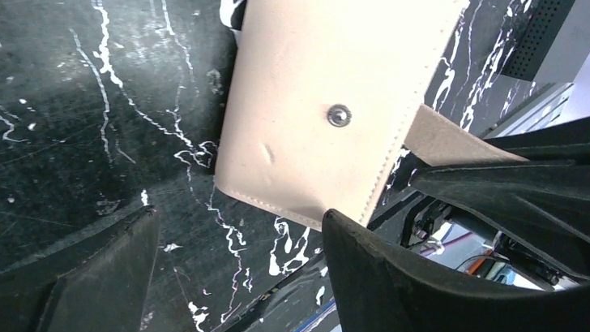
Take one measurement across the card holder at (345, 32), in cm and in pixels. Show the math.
Physical size ≈ 7.2 cm
Edges: (234, 70), (416, 109)
Apparent size = √((416 - 234)² + (109 - 70)²) = 186 px
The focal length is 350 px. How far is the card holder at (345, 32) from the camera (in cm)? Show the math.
Depth = focal length × physical size / apparent size = 350 × 7.2 / 186 = 13.5 cm
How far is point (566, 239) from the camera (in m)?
0.14
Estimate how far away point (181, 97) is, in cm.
15.0
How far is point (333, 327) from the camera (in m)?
0.39
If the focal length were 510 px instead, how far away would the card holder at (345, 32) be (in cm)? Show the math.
Depth = focal length × physical size / apparent size = 510 × 7.2 / 186 = 19.7 cm
